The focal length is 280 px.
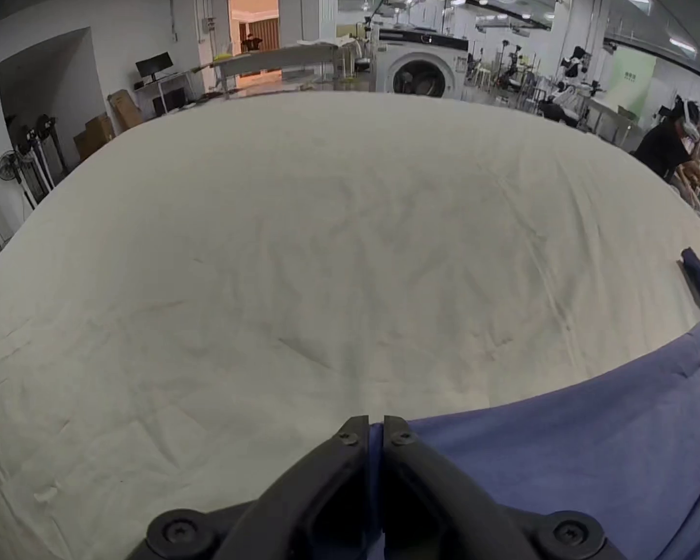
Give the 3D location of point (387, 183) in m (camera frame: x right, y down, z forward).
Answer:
(0.034, -0.093, 0.254)

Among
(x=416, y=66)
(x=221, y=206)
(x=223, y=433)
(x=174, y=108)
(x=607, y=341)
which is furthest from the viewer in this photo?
(x=174, y=108)

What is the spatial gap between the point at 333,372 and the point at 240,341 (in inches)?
2.17

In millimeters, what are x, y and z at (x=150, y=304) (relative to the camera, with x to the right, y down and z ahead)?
(-140, 14, 162)

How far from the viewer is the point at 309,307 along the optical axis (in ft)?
0.518

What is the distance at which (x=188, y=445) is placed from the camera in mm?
106

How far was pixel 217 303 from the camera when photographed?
6.36 inches

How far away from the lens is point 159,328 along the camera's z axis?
0.490 feet

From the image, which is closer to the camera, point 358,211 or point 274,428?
point 274,428

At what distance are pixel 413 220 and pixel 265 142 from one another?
261mm

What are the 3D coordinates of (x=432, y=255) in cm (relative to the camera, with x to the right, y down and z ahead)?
(5.7, -1.8, 18.6)

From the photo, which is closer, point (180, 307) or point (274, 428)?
point (274, 428)

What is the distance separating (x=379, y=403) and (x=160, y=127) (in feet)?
2.736

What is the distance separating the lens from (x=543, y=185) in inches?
10.77

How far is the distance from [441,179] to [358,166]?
0.089m

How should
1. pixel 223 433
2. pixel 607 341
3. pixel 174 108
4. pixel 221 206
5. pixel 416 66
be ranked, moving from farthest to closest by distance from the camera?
pixel 174 108
pixel 416 66
pixel 221 206
pixel 607 341
pixel 223 433

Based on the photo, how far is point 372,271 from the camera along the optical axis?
0.177 metres

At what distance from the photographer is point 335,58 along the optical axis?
1.333m

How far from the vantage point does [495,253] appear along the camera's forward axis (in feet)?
0.616

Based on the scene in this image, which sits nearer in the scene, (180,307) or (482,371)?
(482,371)

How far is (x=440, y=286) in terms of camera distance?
168 mm

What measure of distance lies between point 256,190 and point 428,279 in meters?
0.183

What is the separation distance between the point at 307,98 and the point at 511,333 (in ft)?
2.149
